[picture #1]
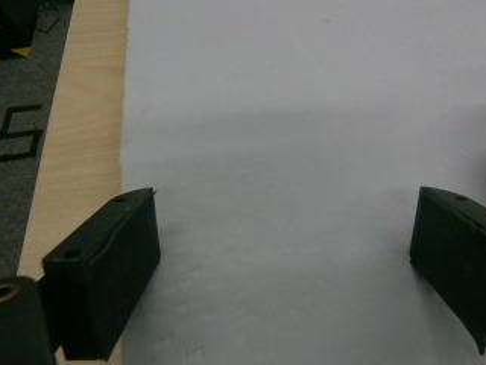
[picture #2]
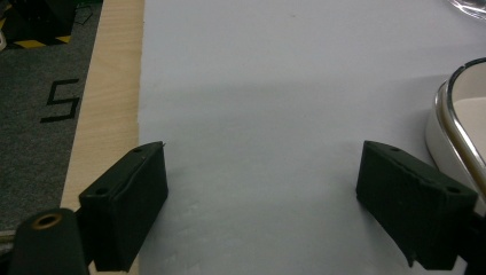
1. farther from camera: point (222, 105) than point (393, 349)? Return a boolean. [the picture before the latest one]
true
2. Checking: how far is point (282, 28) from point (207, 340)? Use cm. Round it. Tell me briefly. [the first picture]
Close to 14 cm.
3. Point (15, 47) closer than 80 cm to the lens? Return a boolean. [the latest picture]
false
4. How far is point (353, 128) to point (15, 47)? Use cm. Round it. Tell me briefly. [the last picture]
~146 cm
